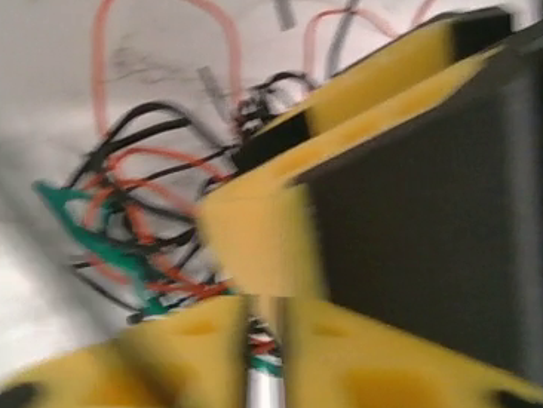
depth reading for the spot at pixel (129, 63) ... 0.212 m.
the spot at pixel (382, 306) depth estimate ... 0.093 m.
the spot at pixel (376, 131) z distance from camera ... 0.094 m.
